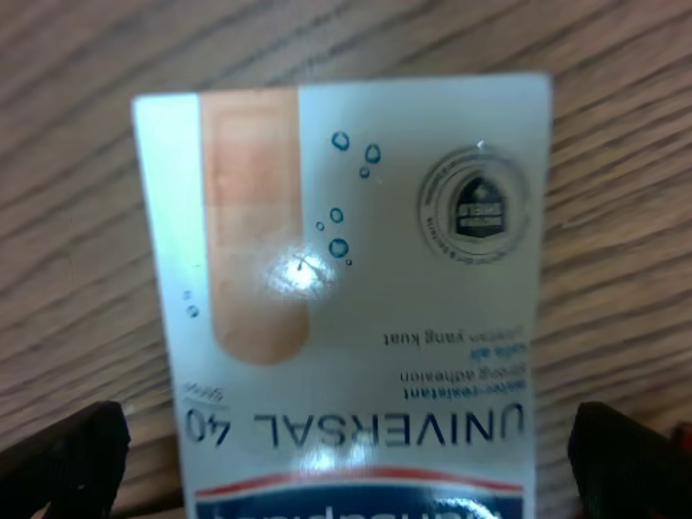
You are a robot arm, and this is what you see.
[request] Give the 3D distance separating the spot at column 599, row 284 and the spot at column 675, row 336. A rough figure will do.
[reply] It's about 28 mm.
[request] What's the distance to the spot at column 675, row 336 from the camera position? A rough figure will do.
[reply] Close to 133 mm.
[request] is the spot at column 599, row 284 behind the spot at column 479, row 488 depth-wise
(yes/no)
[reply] Yes
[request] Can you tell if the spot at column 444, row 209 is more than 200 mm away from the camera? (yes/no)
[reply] No
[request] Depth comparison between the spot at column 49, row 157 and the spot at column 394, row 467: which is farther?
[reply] The spot at column 49, row 157, I'd say.
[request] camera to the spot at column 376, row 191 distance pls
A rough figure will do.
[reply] The depth is 87 mm.
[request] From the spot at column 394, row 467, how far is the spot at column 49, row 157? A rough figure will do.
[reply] The distance is about 117 mm.
